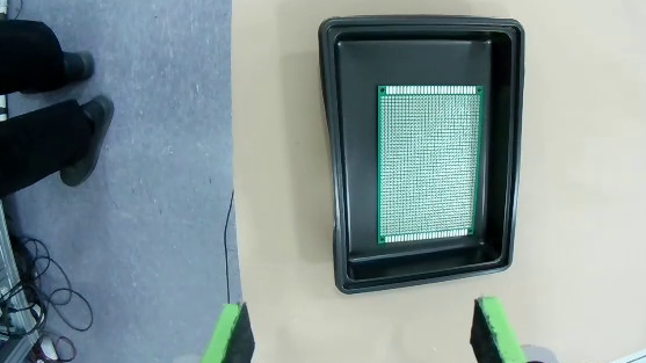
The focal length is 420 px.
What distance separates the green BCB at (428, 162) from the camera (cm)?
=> Approximately 30.7 centimetres.
